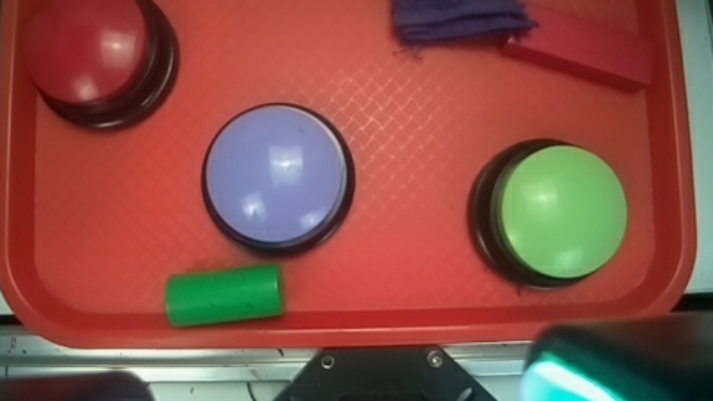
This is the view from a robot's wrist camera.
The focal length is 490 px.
the red block depth (from camera):
0.279 metres.
gripper opening for the red block:
0.034 metres.
